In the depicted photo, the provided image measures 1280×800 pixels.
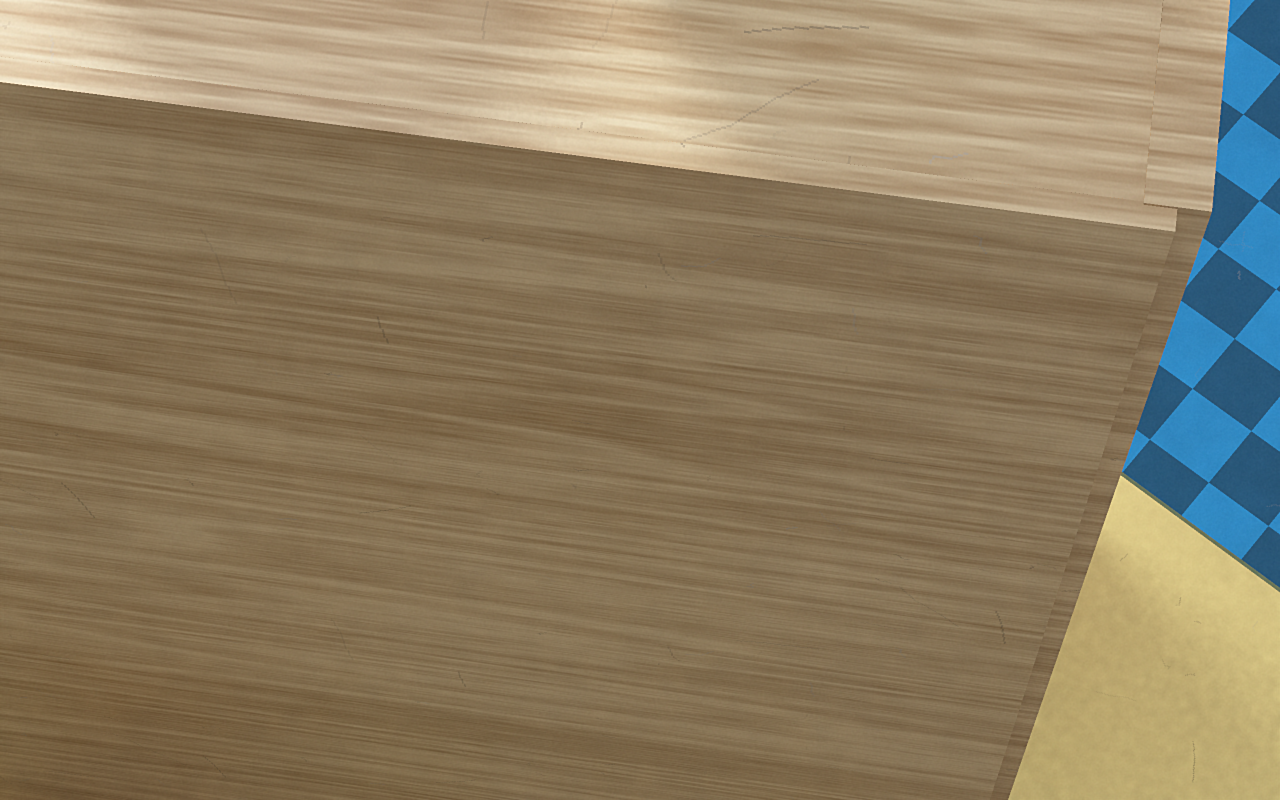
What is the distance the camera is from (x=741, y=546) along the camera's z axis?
1.779ft

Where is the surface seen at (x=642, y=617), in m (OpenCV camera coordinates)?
(0.000, 0.043, 0.586)

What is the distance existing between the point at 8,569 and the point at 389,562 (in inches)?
3.60

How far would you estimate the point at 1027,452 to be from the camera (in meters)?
0.48

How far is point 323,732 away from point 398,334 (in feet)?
0.77

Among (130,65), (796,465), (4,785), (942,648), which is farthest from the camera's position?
(4,785)

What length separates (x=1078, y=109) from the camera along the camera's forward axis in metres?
0.41

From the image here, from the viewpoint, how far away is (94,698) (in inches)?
27.47

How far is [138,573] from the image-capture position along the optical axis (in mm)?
609

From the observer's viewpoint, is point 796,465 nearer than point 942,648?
Yes

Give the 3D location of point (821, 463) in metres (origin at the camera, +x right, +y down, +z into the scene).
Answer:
(0.030, 0.011, 0.501)

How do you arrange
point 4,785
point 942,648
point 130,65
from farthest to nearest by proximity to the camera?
point 4,785 > point 942,648 > point 130,65

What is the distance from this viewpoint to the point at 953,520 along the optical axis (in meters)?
0.52

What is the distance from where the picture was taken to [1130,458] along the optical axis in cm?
162.1

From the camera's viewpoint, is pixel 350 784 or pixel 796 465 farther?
pixel 350 784

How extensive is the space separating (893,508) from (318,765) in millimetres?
250

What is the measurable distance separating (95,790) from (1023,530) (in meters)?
0.34

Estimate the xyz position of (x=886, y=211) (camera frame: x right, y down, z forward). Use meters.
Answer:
(0.034, -0.026, 0.415)

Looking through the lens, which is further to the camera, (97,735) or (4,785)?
(4,785)

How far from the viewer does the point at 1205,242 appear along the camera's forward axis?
5.485ft

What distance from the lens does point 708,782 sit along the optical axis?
68.4 centimetres

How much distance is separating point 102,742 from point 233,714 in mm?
56

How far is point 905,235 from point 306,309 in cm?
10.6
